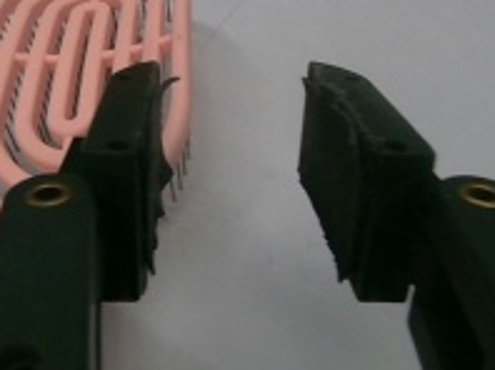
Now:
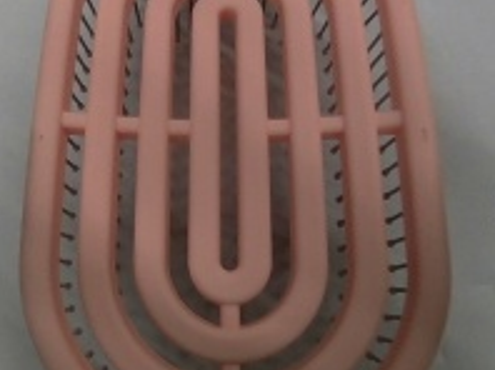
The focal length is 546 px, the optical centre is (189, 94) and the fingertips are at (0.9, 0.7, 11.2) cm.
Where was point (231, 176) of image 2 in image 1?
[81, 85]
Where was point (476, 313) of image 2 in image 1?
[261, 189]
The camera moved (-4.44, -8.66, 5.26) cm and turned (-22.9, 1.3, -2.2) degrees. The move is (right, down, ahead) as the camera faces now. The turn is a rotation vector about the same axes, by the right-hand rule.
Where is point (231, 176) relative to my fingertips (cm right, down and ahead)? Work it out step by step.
Match in image 1: (81, 85)
Lens distortion: small
Without the rotation = (81, 85) rotated by (22.9, -1.3, 2.2) degrees = (62, -153)
Disparity in y = -153 - 176 = -329 px
Pixels from centre = -153 - 94 = -247 px
Depth = (focal length · move down - pixels from centre · move ahead) / disparity = (546 · (-8.66) - (-247) · 5.26) / (-329) = (-4728.36 - (-1299.22)) / (-329) = -3429.14 / (-329) = 10.4 cm
Right of the camera = (x - centre x) · depth / focal length = (231 - 189) · 10.4 / 546 = 0.8 cm
Down from the camera = (y - centre y) · depth / focal length = (176 - 94) · 10.4 / 546 = 1.6 cm
Offset = (right, down, depth) - fingertips = (0.8, 1.6, 10.4) - (0.9, 0.7, 11.2) = (-0.1, 0.9, -0.8) cm
Between the fingers? yes
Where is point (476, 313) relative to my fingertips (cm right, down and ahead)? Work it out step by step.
Match in image 1: (261, 189)
Lens distortion: small
Without the rotation = (261, 189) rotated by (22.9, -1.3, 2.2) degrees = (249, -30)
Disparity in y = -30 - 313 = -343 px
Pixels from centre = -30 - 94 = -124 px
Depth = (focal length · move down - pixels from centre · move ahead) / disparity = (546 · (-8.66) - (-124) · 5.26) / (-343) = (-4728.36 - (-652.24)) / (-343) = -4076.12 / (-343) = 11.9 cm
Right of the camera = (x - centre x) · depth / focal length = (476 - 189) · 11.9 / 546 = 6.3 cm
Down from the camera = (y - centre y) · depth / focal length = (313 - 94) · 11.9 / 546 = 4.8 cm
Offset = (right, down, depth) - fingertips = (6.3, 4.8, 11.9) - (0.9, 0.7, 11.2) = (5.4, 4.1, 0.7) cm
Between the fingers? no
